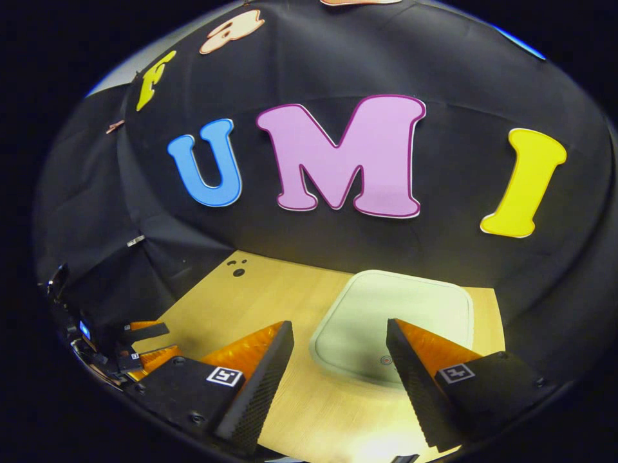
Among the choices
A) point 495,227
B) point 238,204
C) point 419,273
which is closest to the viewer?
point 495,227

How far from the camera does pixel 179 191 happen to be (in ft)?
2.284

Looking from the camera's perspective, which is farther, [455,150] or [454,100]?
[455,150]

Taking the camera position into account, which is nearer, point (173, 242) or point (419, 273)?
point (419, 273)

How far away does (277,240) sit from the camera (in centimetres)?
71.8

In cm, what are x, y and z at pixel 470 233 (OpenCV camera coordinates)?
(36.7, 0.1, 37.2)

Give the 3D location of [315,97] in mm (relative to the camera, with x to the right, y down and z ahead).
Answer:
(1, -300, 331)

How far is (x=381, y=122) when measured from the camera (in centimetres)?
31.6

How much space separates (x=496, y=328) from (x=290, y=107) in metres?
0.817

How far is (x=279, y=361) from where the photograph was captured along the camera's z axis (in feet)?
0.339

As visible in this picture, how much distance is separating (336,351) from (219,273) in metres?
0.757

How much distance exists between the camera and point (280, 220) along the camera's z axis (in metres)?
0.618

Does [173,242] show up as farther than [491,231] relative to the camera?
Yes

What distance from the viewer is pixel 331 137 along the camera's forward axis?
0.378 metres

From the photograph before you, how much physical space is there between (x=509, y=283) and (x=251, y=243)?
95.2 centimetres

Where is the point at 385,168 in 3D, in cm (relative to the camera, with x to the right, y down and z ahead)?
(14.8, -14.2, 37.4)

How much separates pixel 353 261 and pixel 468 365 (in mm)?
595

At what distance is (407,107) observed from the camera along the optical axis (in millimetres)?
274

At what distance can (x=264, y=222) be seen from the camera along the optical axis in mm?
659

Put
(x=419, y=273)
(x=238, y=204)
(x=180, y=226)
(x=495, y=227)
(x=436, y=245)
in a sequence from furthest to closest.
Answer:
(x=180, y=226) > (x=238, y=204) > (x=419, y=273) > (x=436, y=245) > (x=495, y=227)

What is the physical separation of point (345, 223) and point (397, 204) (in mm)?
153

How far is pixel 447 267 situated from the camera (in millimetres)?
485

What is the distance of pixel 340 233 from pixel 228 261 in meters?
0.614
